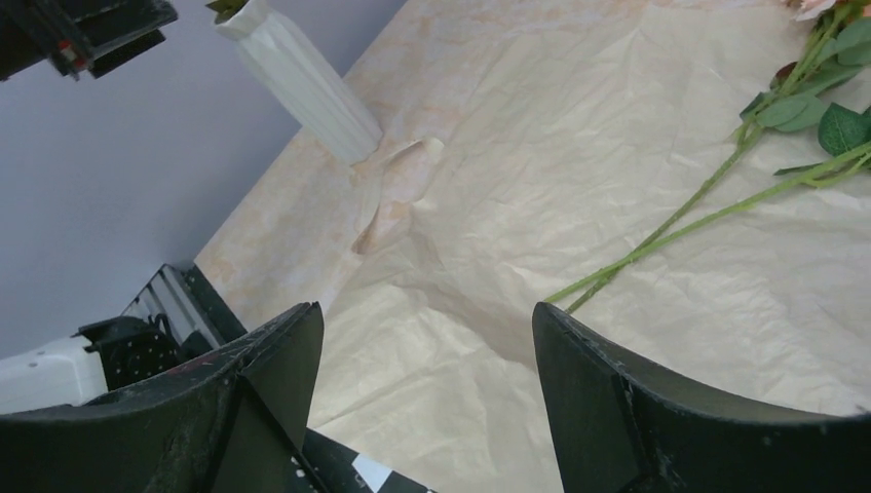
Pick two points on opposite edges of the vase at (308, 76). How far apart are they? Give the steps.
True size: about 7.4 cm
Edges: (281, 101), (326, 61)
Apparent size = sqrt((326 - 281)^2 + (101 - 61)^2) = 60 px
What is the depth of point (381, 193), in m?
0.589
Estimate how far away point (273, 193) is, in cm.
71.4
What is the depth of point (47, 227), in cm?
63.8
